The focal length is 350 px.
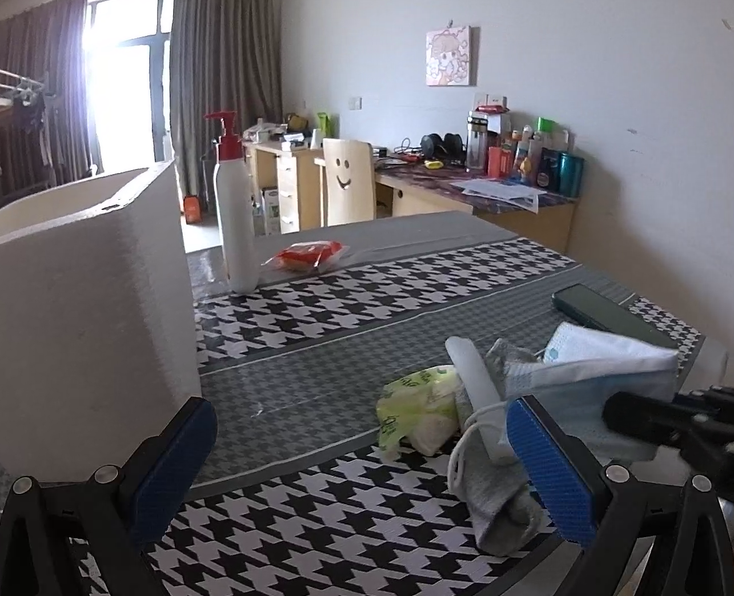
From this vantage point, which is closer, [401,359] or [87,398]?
[87,398]

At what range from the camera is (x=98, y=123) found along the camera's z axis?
2.507m

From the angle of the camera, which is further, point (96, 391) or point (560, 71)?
point (560, 71)

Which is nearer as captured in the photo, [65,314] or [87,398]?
[65,314]

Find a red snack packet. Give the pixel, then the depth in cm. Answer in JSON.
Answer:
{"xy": [310, 255], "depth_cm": 42.5}

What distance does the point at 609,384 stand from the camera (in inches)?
5.19

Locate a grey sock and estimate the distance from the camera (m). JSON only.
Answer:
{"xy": [495, 504], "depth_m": 0.151}

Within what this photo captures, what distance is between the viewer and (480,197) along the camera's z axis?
2.781 ft

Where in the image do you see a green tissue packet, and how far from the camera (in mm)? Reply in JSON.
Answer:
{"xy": [415, 406], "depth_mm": 217}

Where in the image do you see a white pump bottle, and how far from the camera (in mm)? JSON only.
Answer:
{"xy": [236, 218], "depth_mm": 340}

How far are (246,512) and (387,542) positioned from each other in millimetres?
80

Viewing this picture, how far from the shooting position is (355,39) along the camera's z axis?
1.919 m

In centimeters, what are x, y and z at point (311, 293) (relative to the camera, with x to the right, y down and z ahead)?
(-6.2, -0.5, 38.5)

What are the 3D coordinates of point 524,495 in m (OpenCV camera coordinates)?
(0.086, 0.107, 0.155)

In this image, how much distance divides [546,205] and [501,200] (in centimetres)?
16.3

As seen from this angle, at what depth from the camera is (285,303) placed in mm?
364

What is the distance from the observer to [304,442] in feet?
0.699

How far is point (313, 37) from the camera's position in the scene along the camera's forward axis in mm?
2384

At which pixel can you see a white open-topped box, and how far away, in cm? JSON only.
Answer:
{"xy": [61, 310], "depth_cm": 10.8}

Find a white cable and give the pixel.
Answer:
[464,441]

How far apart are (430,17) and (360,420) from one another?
6.158 feet

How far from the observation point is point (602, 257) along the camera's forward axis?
1.028 meters

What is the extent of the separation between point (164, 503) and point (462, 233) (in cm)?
58.5
